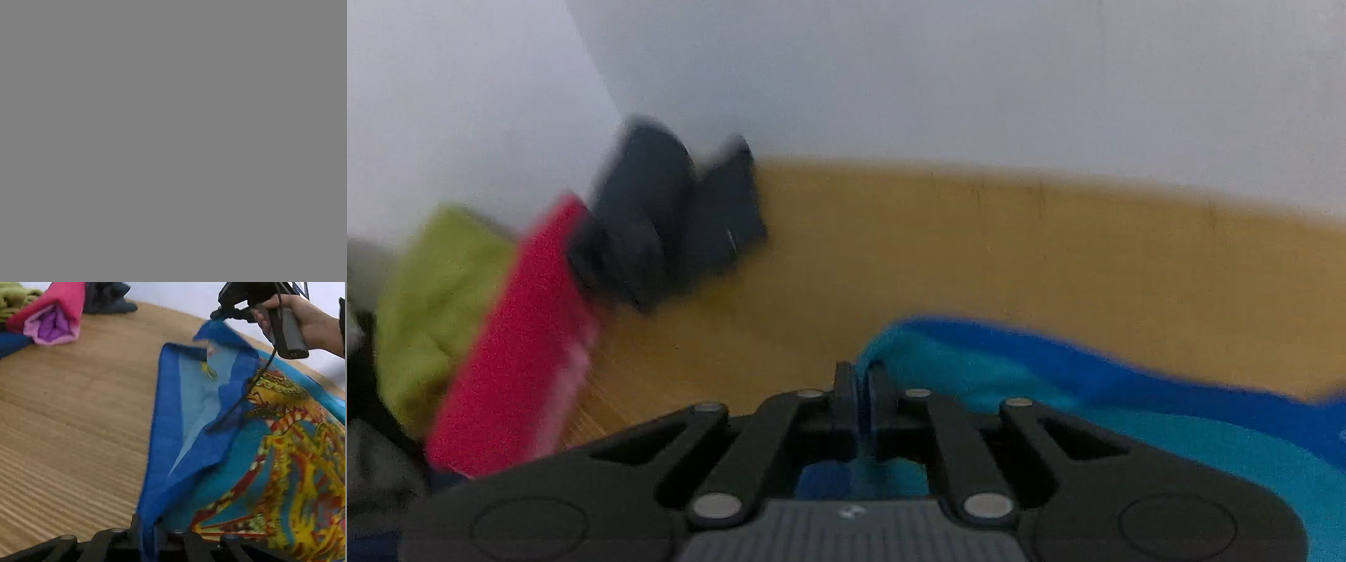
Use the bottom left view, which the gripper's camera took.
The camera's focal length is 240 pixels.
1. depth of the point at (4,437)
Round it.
The distance between the camera and the point at (4,437) comes out to 18 cm.
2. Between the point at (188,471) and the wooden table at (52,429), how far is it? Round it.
The segment joining the wooden table at (52,429) and the point at (188,471) has a length of 14 cm.
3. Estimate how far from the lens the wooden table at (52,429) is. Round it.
The camera sees the wooden table at (52,429) at a depth of 21 cm.
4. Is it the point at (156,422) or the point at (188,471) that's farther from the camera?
Of the pair the point at (156,422) and the point at (188,471), the one farther out is the point at (156,422).
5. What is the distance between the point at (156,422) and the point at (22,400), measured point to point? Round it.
distance from the point at (156,422) to the point at (22,400) is roughly 16 cm
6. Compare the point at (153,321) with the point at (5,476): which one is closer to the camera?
Looking at the point at (153,321) and the point at (5,476), what sits nearer the lens is the point at (5,476).
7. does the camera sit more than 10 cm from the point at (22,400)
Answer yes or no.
Yes.
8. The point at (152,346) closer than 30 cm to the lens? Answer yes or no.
No.
